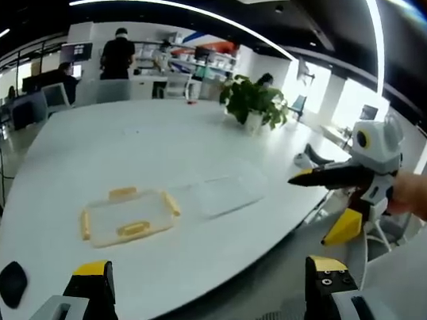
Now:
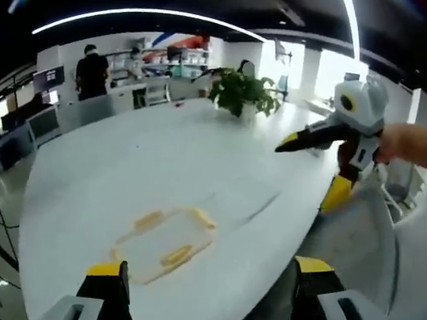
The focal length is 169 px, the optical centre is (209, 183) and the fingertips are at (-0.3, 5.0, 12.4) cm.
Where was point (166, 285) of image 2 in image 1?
[118, 254]
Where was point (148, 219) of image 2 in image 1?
[121, 192]
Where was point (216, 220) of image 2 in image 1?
[182, 208]
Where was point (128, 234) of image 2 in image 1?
[101, 201]
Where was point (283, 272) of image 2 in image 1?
[236, 275]
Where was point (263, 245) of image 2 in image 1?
[224, 243]
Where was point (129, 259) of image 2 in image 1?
[93, 222]
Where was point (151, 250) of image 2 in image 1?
[114, 220]
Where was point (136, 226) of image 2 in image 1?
[110, 196]
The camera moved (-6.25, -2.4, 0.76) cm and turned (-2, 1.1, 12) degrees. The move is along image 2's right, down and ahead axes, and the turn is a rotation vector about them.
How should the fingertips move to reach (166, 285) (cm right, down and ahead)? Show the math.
In image 1: (118, 254)
Lens distortion: too large to triangulate
Depth ~ 23.0 cm
Right of the camera ~ -7.1 cm
Down from the camera ~ 16.5 cm
Offset = (right, down, depth) - fingertips = (-7.1, 16.5, 23.0) - (-0.3, 5.0, 12.4) = (-6.8, 11.5, 10.6) cm
Between the fingers? no
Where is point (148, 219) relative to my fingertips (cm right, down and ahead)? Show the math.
In image 1: (121, 192)
Lens distortion: too large to triangulate
Depth ~ 30.5 cm
Right of the camera ~ -11.8 cm
Down from the camera ~ 7.0 cm
Offset = (right, down, depth) - fingertips = (-11.8, 7.0, 30.5) - (-0.3, 5.0, 12.4) = (-11.5, 2.0, 18.1) cm
Between the fingers? no
